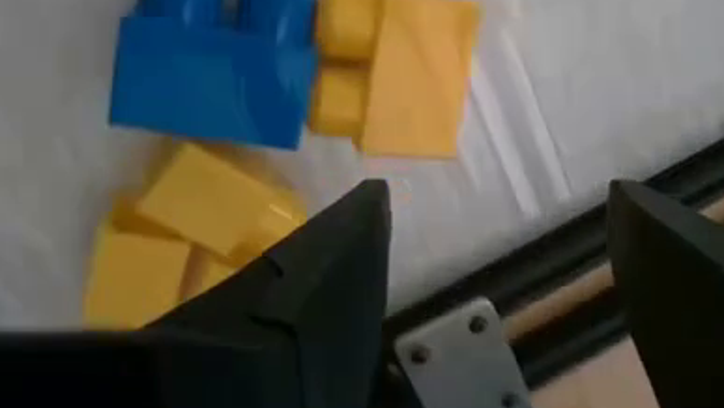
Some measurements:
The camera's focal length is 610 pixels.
the glossy blue block @ <214, 75> approach depth from the fingertips (mm) = 104
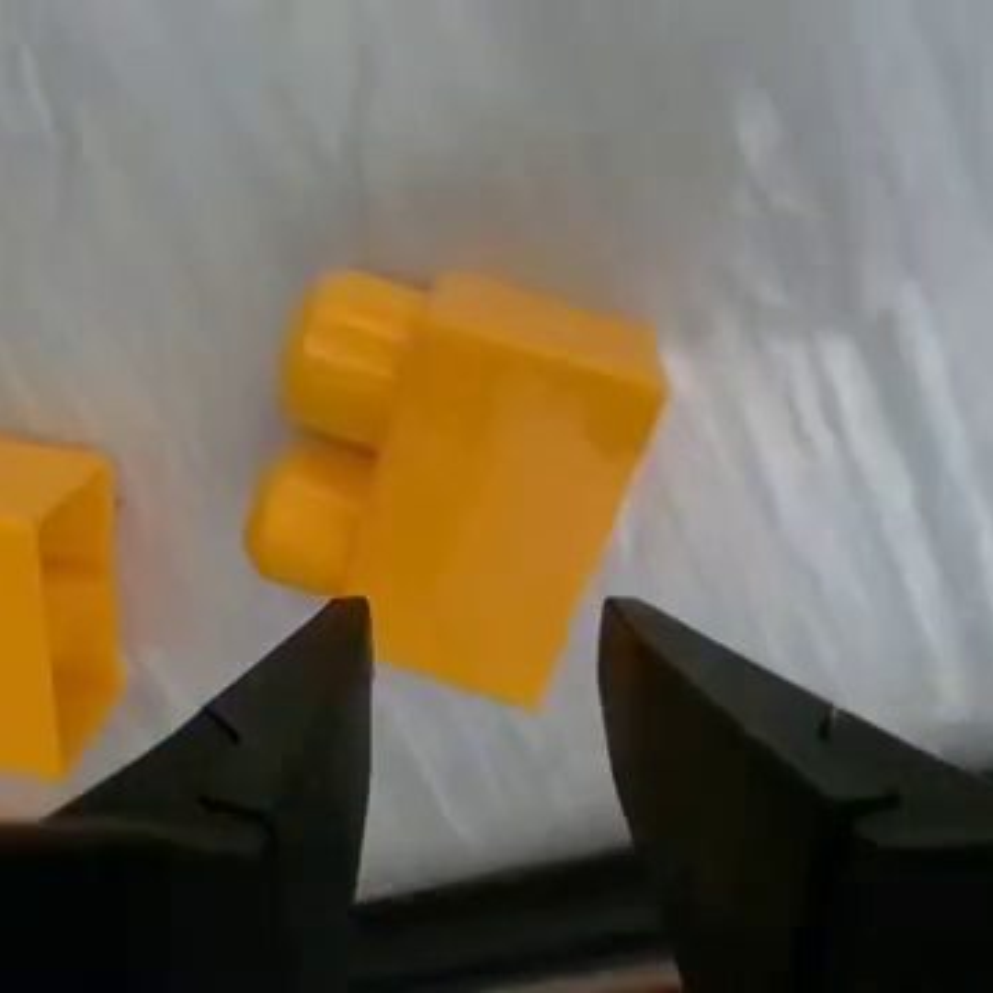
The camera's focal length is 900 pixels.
the yellow block @ <481, 395> approach depth from the fingertips (mm) = 40
